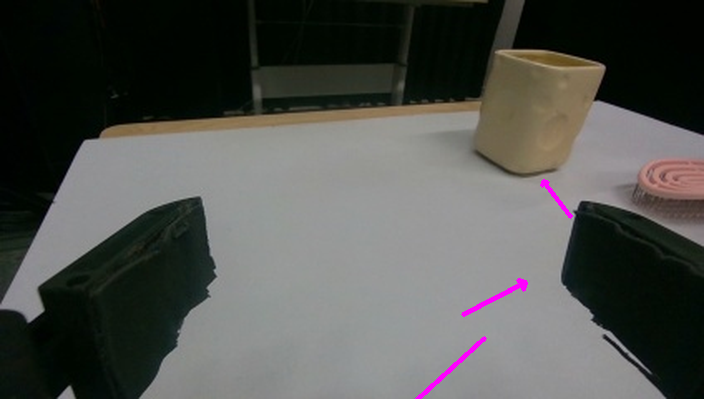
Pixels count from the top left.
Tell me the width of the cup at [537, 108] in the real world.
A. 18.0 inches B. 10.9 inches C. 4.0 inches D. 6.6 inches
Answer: C. 4.0 inches
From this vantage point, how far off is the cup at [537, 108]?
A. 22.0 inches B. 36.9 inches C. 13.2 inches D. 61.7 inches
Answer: C. 13.2 inches
